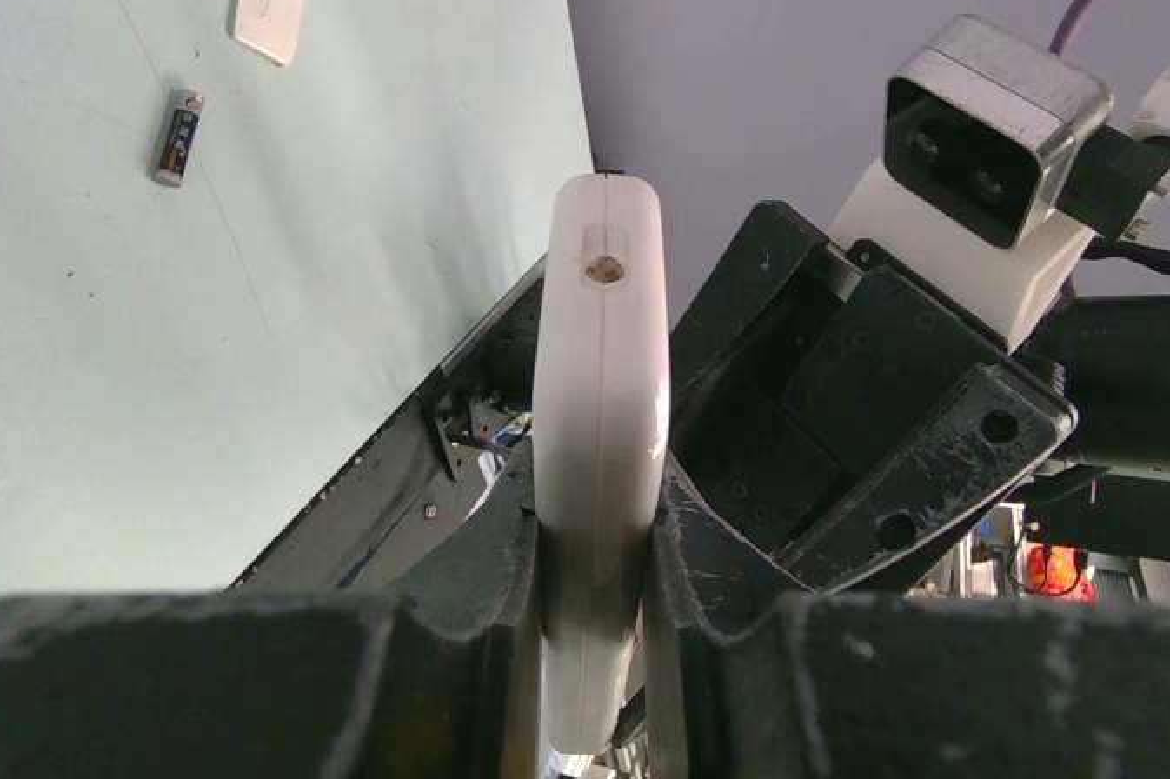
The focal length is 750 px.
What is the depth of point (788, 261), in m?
0.199
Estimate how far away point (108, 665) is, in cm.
3.2
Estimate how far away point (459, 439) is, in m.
0.542
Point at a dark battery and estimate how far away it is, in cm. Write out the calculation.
Pixel: (188, 99)
Edge pixels: (166, 183), (192, 90)
Span in the image = √((192 - 166)² + (183 - 90)²) = 97 px
Physical span ≈ 4.3 cm
Distance from the camera = focal length × physical span / span in the image = 750 × 4.3 / 97 = 33.2 cm
